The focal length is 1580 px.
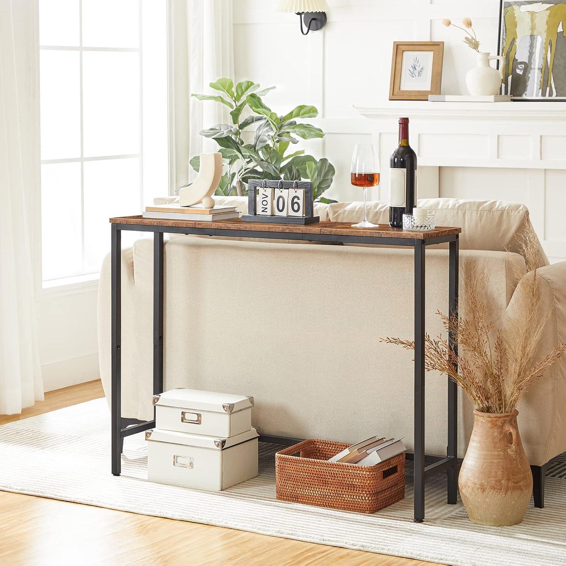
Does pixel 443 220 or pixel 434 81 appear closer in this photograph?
pixel 443 220

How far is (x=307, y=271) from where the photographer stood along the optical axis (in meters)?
5.36

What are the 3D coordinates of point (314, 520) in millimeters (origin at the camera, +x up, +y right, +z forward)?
(-731, 97, 4853)

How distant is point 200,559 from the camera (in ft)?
14.4

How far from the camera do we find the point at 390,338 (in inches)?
203

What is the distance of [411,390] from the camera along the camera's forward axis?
204 inches

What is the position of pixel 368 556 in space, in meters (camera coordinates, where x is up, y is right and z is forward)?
(-0.77, 0.24, 4.42)

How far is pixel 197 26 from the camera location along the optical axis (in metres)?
9.67

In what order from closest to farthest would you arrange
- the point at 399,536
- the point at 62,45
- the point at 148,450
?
the point at 399,536
the point at 148,450
the point at 62,45

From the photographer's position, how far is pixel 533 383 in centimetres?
496

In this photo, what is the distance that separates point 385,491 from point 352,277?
28.4 inches

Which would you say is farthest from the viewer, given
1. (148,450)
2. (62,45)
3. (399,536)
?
(62,45)

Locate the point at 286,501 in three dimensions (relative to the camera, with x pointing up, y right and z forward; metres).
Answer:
(-0.71, 0.01, 5.14)

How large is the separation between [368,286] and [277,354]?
1.62ft

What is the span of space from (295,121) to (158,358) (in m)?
3.98

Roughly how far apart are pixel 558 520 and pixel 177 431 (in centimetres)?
137

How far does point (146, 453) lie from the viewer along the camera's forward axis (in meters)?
6.11

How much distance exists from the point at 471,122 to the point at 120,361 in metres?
3.83

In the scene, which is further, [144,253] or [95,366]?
[95,366]

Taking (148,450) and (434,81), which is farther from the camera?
(434,81)

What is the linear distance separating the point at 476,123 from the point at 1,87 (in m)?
2.97

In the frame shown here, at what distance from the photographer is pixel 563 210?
29.3 ft

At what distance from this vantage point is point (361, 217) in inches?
211
